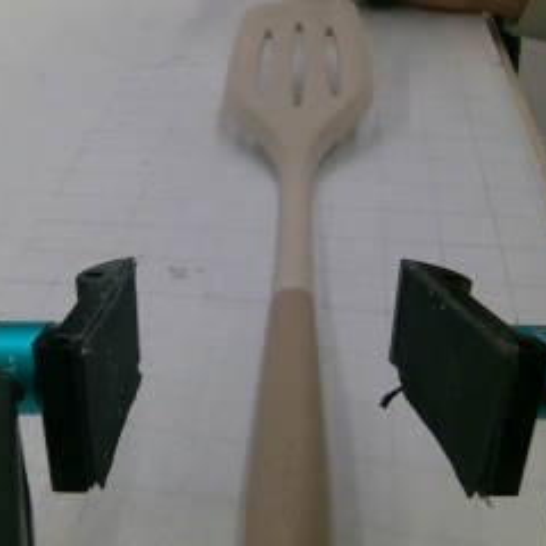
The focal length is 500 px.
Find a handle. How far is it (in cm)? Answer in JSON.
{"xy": [287, 487], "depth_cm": 14.0}
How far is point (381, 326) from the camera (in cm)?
19.1
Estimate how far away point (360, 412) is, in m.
0.170
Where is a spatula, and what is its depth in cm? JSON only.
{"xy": [301, 67], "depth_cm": 28.8}
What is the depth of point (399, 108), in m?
0.282
